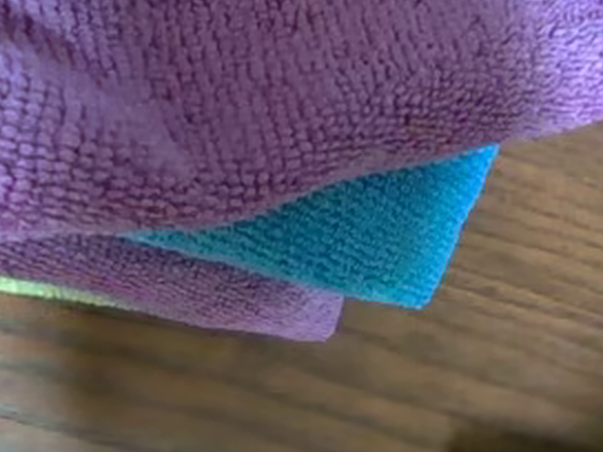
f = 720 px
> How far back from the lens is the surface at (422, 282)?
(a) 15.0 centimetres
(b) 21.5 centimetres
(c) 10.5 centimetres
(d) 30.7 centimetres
(a)
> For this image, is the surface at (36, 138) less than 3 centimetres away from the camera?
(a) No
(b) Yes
(a)
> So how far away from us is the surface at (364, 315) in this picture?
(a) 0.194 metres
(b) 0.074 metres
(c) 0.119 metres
(a)
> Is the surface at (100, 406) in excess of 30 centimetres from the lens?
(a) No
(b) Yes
(a)
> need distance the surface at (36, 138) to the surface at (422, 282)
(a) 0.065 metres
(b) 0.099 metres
(b)
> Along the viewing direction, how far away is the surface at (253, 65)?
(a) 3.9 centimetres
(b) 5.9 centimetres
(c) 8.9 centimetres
(c)
